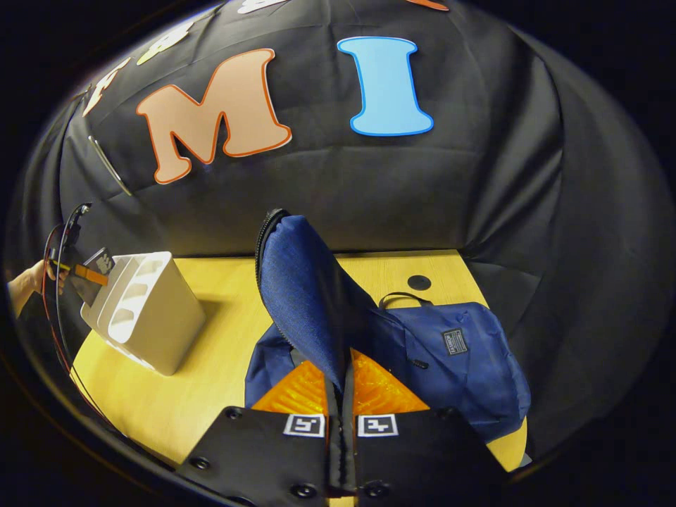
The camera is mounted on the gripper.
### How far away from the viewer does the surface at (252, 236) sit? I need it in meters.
0.563 meters

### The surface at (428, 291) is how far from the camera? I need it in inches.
17.6 inches

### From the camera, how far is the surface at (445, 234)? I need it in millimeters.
513 millimeters

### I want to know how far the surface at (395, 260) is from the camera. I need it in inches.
21.7 inches

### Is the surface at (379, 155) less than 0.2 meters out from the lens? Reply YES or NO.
NO

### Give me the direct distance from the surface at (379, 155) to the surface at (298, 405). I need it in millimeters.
452 millimeters

